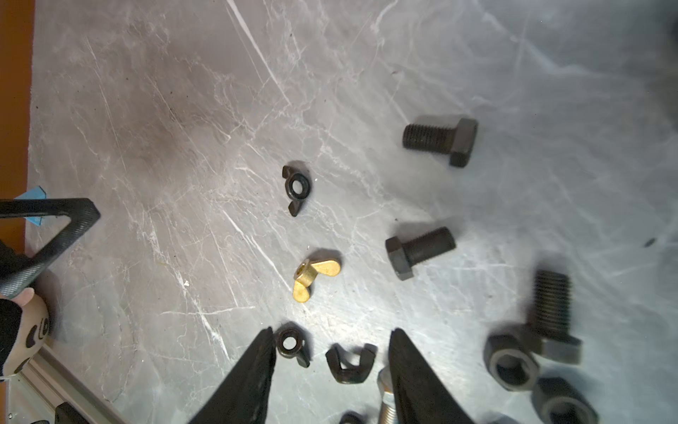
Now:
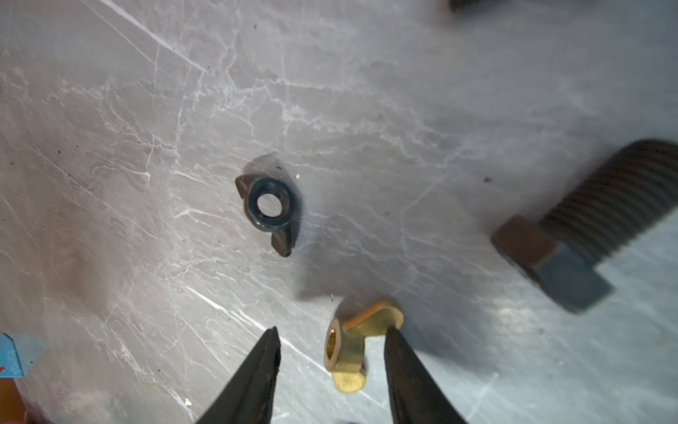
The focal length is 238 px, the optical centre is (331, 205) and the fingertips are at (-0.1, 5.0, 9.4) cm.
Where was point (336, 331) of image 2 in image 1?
[305, 264]
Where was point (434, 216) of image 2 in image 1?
[370, 226]
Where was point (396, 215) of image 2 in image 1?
[354, 219]
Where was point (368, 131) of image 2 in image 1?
[356, 175]
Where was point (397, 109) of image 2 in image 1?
[372, 172]
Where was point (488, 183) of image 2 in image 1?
[396, 221]
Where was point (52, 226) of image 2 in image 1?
[137, 132]
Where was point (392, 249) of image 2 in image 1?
[346, 234]
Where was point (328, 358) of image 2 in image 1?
[294, 275]
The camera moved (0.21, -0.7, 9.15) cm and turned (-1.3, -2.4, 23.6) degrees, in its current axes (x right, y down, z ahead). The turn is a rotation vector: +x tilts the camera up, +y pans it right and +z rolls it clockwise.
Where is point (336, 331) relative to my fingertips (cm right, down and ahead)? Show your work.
Match in image 1: (305, 264)
Lens distortion: small
Without the rotation = (305, 264) rotated by (1.3, 2.4, -23.6) degrees = (339, 262)
Shift in y = 262 − 331 = -69 px
Pixels from centre = 262 − 205 = 57 px
Depth = (focal length × move down − pixels from centre × move ahead) ÷ shift = (238 × (-0.7) − 57 × 9.15) ÷ (-69) = (-166.6 − 521.55) ÷ (-69) = -688.15 ÷ (-69) = 10.0 cm
Right of the camera ≈ 0.2 cm
Down from the camera ≈ 4.9 cm
From the fingertips = (right, down, depth) − fingertips = (0.2, 4.9, 10.0) − (-0.1, 5.0, 9.4) = (0.3, -0.1, 0.6) cm
Would the fingertips close on that exact spot? maybe
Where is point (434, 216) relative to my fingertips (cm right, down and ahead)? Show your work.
Match in image 1: (370, 226)
Lens distortion: small
Without the rotation = (370, 226) rotated by (1.3, 2.4, -23.6) degrees = (384, 201)
Shift in x = 384 − 434 = -50 px
Pixels from centre = 384 − 331 = 53 px
Depth = (focal length × move right − pixels from centre × move ahead) ÷ shift = (238 × 0.21 − 53 × 9.15) ÷ (-50) = (49.98 − 484.95) ÷ (-50) = -434.97 ÷ (-50) = 8.7 cm
Right of the camera = (x − centre x) × depth ÷ focal length = (434 − 331) × 8.7 ÷ 238 = 3.8 cm
Down from the camera = (y − centre y) × depth ÷ focal length = (216 − 205) × 8.7 ÷ 238 = 0.4 cm
From the fingertips = (right, down, depth) − fingertips = (3.8, 0.4, 8.7) − (-0.1, 5.0, 9.4) = (3.9, -4.6, -0.7) cm
Would the fingertips close on that exact spot? no
